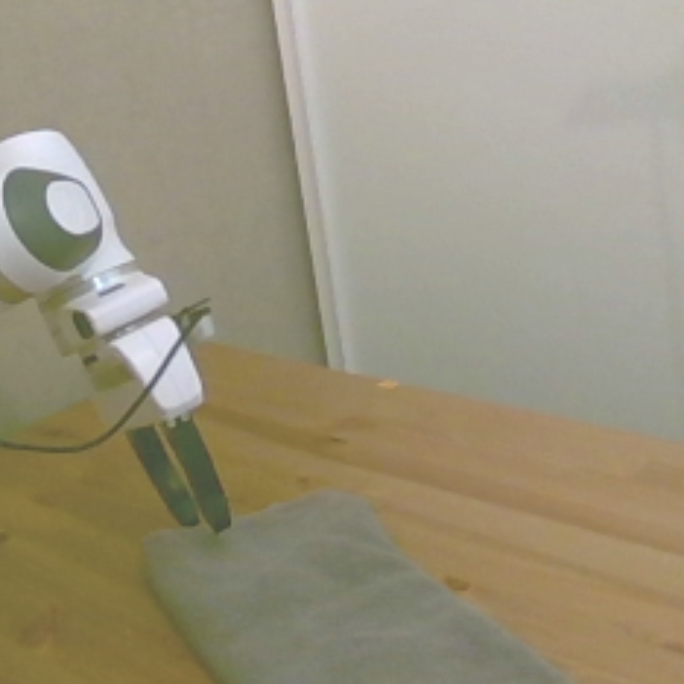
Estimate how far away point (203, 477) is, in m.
0.901
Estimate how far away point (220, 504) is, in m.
0.907
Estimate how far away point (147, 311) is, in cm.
87.8
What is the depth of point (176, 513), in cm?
97.9
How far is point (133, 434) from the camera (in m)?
0.985
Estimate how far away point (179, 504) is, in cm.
98.2
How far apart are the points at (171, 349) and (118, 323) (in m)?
0.044
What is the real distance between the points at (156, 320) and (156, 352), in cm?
2.8
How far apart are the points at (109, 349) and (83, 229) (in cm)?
9.4
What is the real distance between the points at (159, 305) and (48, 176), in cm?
12.8
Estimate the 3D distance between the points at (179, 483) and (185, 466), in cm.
10.0
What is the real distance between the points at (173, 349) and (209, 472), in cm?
10.8
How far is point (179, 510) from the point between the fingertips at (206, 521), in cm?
4.2
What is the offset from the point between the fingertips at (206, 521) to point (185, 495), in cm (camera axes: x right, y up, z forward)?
-2.3, 1.3, 3.7
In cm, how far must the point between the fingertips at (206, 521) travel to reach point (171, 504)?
4.6
